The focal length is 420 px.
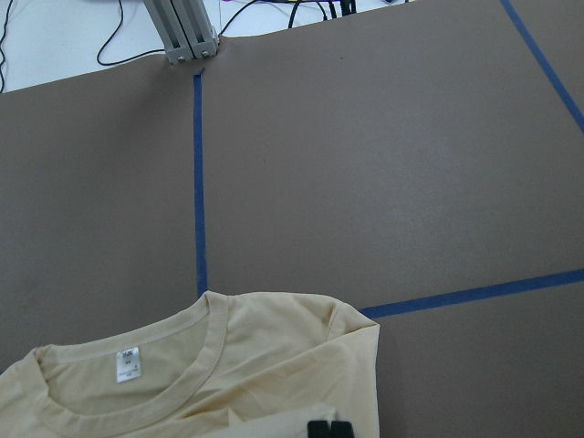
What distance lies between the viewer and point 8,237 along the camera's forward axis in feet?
1.522

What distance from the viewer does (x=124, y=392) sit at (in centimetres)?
35.5

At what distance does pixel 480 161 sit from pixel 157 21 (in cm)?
40.4

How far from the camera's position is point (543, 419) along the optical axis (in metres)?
0.301

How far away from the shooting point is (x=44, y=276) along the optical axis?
0.431 meters

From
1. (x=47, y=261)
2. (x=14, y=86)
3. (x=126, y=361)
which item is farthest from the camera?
(x=14, y=86)

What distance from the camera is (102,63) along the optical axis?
0.771m

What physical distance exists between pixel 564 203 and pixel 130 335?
0.410 metres

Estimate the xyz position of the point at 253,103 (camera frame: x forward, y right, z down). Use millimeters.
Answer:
(508, -48, -137)

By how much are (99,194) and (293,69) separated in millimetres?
274

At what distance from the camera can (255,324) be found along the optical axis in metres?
0.359

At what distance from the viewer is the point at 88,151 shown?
0.512 metres

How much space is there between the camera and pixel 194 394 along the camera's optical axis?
1.120ft

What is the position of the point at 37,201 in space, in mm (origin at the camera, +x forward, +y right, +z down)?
(484, -293, -19)

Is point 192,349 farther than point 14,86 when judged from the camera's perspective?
No

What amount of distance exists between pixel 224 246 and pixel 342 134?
0.582 ft

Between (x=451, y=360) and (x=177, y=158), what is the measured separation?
349 millimetres

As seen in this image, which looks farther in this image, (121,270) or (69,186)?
(69,186)

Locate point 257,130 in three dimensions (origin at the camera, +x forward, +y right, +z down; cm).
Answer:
(48.5, -4.1, -10.0)

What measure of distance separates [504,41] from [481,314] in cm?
33.6

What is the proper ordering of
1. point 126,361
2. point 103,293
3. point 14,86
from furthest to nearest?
point 14,86
point 103,293
point 126,361

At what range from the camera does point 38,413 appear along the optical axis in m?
0.356
